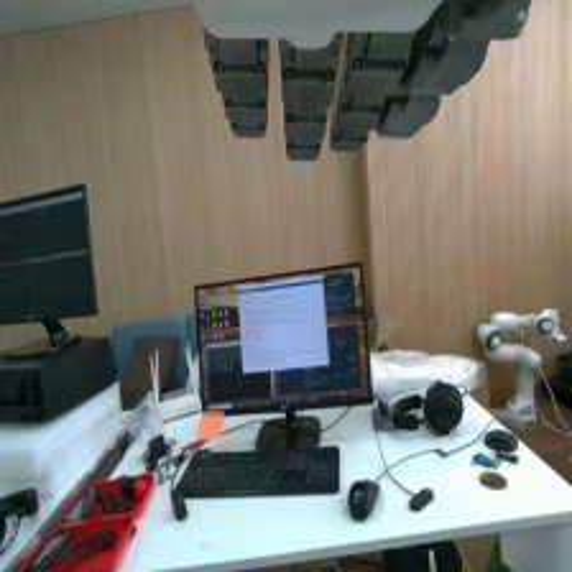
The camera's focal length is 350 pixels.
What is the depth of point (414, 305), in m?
2.591
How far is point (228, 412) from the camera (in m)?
1.111
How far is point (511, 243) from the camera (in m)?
2.605
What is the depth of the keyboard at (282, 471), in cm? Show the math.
True size: about 42.8 cm
Edge pixels: (184, 475), (337, 470)
Size in pixels = sqrt((337 - 184)^2 + (475 - 470)^2) = 153 px
Distance from the camera = focal length * true size / size in pixels = 350 * 42.8 / 153 = 97.9 cm
